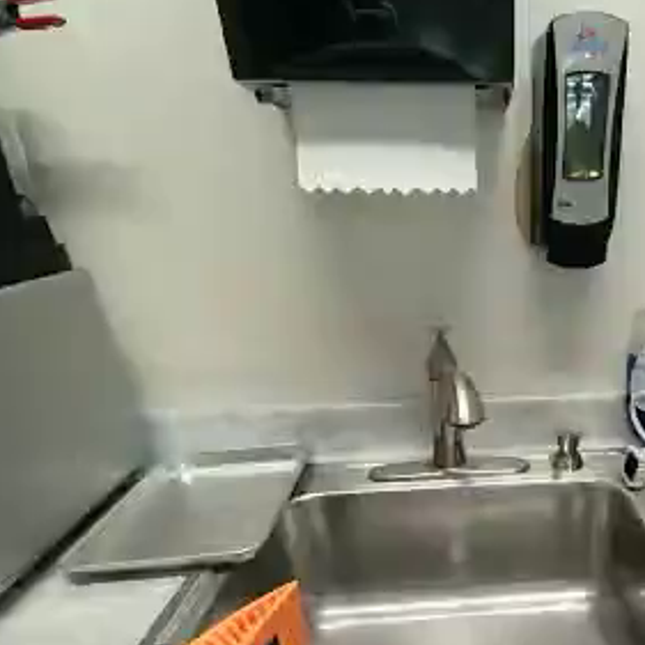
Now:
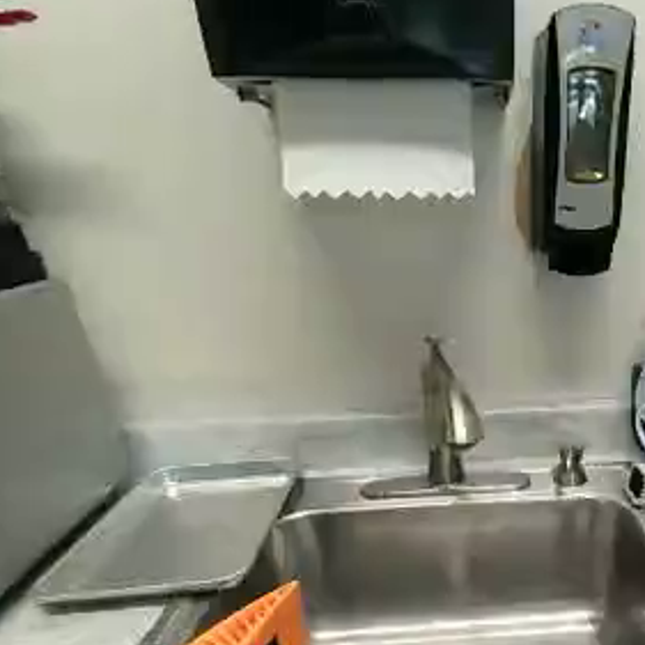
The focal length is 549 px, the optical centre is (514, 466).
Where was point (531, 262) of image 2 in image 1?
[530, 256]
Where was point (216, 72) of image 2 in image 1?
[237, 75]
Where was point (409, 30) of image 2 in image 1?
[418, 36]
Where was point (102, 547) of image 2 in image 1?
[122, 525]
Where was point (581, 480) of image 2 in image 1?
[578, 466]
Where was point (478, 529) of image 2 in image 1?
[479, 511]
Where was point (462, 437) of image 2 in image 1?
[465, 417]
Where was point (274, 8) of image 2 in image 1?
[292, 16]
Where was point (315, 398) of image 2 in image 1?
[324, 386]
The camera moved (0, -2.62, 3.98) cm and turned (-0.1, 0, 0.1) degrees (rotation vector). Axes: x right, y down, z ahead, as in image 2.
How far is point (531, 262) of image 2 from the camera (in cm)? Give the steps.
Match in image 1: (530, 256)
Lens distortion: small
Corrected for the turn = (530, 256) rotated by (0.1, 0, -0.1) degrees = (530, 255)
Shift in y = 255 − 262 = -7 px, too small to triangulate
Estimated depth ≈ 83.1 cm
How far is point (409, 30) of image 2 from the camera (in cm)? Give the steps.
Match in image 1: (418, 36)
Lens distortion: small
Corrected for the turn = (418, 36) rotated by (0.1, 0, -0.1) degrees = (417, 35)
Shift in x = 417 − 409 = 8 px, too small to triangulate
Estimated depth ≈ 51.3 cm
